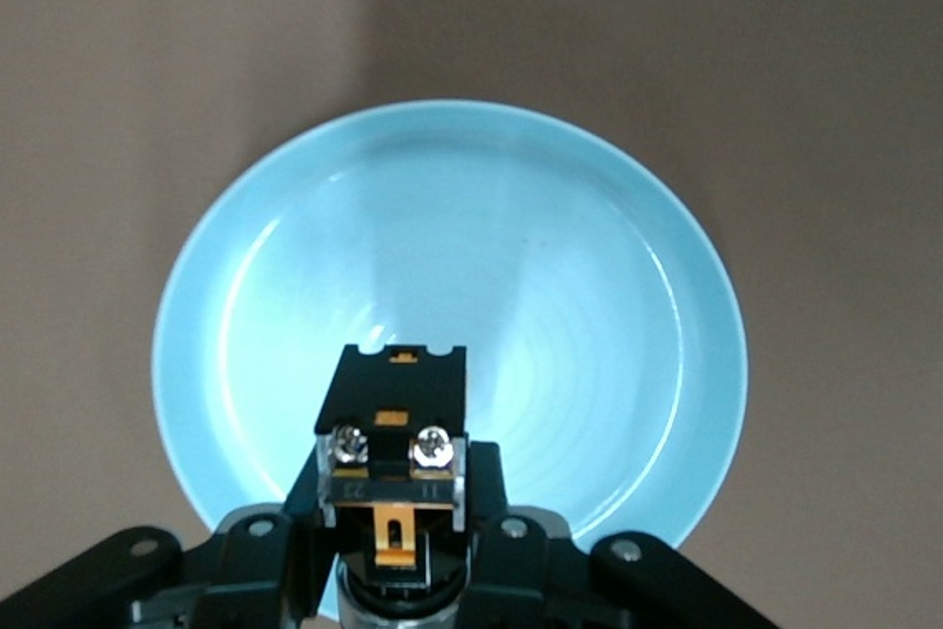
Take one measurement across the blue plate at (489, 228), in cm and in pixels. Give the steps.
Physical size ≈ 17.5 cm
Edges: (161, 303), (744, 337)
Apparent size = √((744 − 161)² + (337 − 303)²) = 584 px
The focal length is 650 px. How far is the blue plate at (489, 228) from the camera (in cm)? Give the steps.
Depth = focal length × physical size / apparent size = 650 × 17.5 / 584 = 19.5 cm
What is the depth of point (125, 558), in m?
0.11
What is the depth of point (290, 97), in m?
0.19
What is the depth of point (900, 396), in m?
0.22
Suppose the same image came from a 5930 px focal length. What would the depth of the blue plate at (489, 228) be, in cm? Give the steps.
Depth = focal length × physical size / apparent size = 5930 × 17.5 / 584 = 177.7 cm
